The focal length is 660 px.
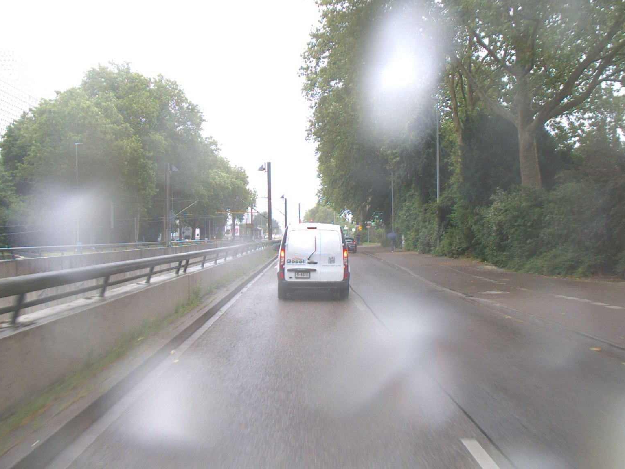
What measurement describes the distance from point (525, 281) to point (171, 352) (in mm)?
15181

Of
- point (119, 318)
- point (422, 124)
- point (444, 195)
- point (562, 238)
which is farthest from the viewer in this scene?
point (422, 124)

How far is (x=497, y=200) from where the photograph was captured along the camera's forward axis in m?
29.7

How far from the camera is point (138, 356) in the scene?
7.48 meters

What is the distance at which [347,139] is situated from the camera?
6561 centimetres

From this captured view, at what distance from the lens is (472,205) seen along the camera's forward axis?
34.5 metres

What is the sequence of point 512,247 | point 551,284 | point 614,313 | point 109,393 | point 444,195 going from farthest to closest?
point 444,195 → point 512,247 → point 551,284 → point 614,313 → point 109,393

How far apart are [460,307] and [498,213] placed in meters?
14.3

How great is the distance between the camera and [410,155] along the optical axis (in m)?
49.5

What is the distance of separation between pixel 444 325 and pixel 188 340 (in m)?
4.54

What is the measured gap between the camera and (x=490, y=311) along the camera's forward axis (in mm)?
13805

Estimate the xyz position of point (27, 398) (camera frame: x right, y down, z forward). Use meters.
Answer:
(-2.27, 1.25, 5.27)

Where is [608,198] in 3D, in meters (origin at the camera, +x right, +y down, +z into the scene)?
(9.06, -1.04, 20.02)

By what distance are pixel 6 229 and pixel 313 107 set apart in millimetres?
41304

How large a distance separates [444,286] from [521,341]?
10.4 m

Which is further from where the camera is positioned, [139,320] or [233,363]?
[139,320]

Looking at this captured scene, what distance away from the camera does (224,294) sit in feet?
50.4

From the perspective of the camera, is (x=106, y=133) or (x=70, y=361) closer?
(x=70, y=361)

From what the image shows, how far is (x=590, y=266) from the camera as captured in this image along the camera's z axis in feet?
70.2

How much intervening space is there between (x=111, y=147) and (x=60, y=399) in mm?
66862

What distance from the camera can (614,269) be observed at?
2155 centimetres

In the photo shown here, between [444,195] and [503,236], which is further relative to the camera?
[444,195]

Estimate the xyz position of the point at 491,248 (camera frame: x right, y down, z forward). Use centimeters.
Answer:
(867, 64, 3168)
